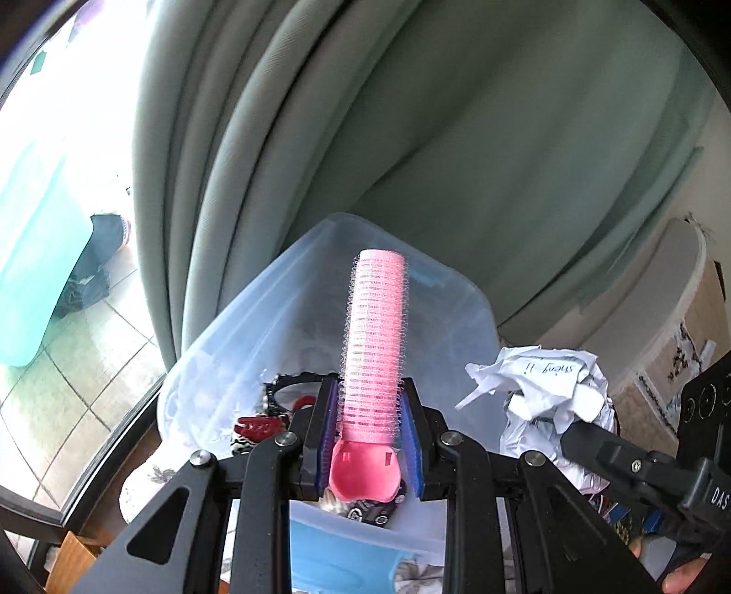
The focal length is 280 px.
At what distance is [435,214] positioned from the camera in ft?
1.528

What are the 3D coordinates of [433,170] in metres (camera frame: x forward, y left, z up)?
(0.413, -0.115, 0.237)

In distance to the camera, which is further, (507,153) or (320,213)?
(320,213)

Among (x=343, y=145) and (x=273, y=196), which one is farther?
(x=343, y=145)

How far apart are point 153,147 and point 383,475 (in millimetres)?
293

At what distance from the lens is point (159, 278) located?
0.290m

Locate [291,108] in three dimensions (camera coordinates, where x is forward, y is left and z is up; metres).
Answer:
(0.166, 0.055, 0.155)

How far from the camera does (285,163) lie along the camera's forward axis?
204mm

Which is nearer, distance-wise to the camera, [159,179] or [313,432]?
[313,432]

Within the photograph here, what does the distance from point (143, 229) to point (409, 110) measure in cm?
39.5

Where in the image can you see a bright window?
[55, 183]

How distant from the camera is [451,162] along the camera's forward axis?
1.292 feet

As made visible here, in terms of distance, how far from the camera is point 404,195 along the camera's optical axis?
460 mm

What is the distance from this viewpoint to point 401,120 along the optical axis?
35.7 cm

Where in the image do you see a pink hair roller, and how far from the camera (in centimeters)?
[375,338], 11.6 centimeters

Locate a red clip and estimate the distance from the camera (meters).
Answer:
[258, 427], 0.203 meters

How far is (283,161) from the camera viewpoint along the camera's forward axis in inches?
7.92

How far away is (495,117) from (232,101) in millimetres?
372

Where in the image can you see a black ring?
(293,384)

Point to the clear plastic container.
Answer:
(466, 311)

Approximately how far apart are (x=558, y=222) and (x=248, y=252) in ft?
1.627

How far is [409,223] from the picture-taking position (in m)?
0.493
